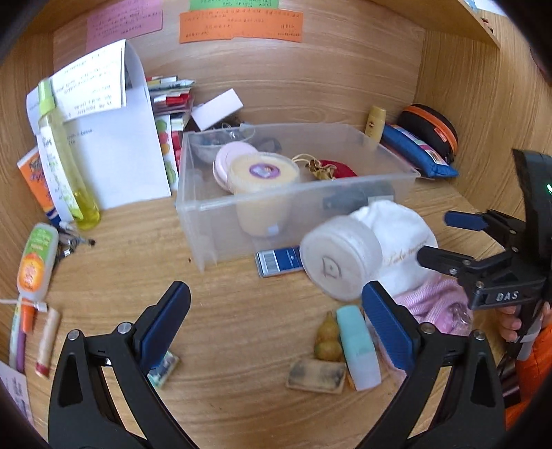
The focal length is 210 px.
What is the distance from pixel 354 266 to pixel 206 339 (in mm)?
123

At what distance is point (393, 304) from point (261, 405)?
0.367ft

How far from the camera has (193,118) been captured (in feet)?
0.85

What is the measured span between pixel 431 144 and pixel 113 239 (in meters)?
0.56

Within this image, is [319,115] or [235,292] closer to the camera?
[235,292]

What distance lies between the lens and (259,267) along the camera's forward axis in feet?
0.61

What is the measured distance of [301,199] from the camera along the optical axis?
16.9 centimetres

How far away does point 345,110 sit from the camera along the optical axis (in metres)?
0.39

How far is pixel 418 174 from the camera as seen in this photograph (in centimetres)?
20.4

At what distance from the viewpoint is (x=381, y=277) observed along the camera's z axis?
0.532 feet

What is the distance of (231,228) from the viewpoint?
165mm

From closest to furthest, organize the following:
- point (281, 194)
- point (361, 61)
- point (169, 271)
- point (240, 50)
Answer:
point (281, 194), point (169, 271), point (240, 50), point (361, 61)

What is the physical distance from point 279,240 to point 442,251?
14.8 centimetres

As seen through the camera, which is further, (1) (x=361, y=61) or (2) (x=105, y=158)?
(1) (x=361, y=61)

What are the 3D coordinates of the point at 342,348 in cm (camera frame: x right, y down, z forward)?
(4.9, 9.3, 13.3)

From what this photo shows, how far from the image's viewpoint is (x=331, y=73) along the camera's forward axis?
0.32 meters

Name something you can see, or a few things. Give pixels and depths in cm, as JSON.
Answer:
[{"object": "blue card", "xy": [279, 264], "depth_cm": 18.9}, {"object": "small gourd", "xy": [328, 340], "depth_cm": 13.2}, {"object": "teal tube", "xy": [357, 345], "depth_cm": 12.8}, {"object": "pink cloth", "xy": [434, 304], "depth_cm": 14.2}, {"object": "white round case", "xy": [340, 257], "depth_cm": 14.4}, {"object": "white drawstring bag", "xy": [396, 227], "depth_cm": 17.6}]

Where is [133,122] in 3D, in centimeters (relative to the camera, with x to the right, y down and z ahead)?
(-16.8, -11.8, 18.6)
